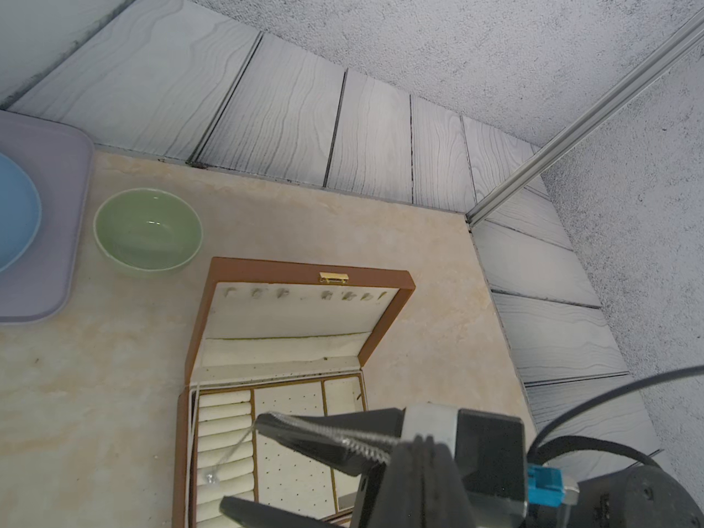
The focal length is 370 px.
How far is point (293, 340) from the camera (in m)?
0.469
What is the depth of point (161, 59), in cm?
48.9
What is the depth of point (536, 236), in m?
0.864
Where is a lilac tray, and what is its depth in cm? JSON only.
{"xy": [61, 236], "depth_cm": 45.8}
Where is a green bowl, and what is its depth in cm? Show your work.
Pixel: (148, 229)
Edges: (148, 188), (148, 271)
Size in pixels = 271 - 188 = 83 px
Real size ≈ 10.3 cm
Depth = focal length × real size / size in pixels = 370 × 10.3 / 83 = 45.9 cm
